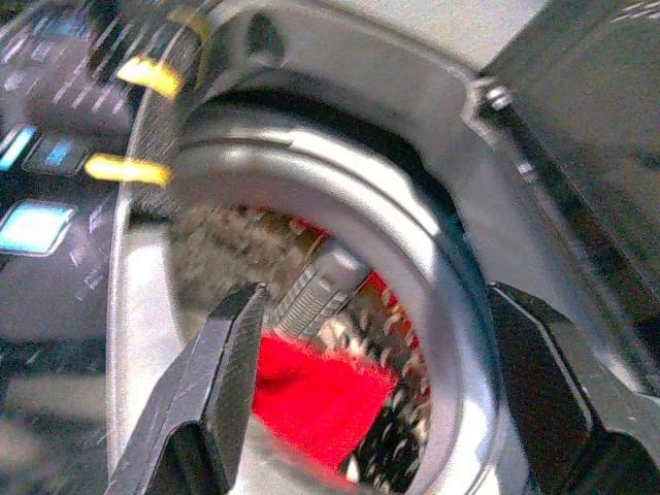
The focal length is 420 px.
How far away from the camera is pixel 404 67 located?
40.3 centimetres

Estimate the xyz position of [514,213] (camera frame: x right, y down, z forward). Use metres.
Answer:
(0.161, -0.027, 0.368)

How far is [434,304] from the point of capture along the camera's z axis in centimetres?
47.5

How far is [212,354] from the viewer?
0.080 meters

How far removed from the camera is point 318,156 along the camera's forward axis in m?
0.467

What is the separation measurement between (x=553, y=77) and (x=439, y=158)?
0.130m

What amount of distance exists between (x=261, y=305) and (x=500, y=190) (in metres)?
0.338

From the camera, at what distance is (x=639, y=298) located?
10.26 inches

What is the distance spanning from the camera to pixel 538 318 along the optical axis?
87mm

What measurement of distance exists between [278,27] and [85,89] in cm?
22.3

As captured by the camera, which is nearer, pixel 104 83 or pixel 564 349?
pixel 564 349

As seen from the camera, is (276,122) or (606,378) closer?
(606,378)

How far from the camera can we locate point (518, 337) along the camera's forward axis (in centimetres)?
9.4

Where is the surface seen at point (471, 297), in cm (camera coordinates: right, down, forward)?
(14.9, 5.7, 44.5)

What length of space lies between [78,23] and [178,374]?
8.79 inches

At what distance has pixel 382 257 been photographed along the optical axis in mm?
532

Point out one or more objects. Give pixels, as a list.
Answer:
- red cloth (309,397)

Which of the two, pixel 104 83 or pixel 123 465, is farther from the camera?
pixel 104 83
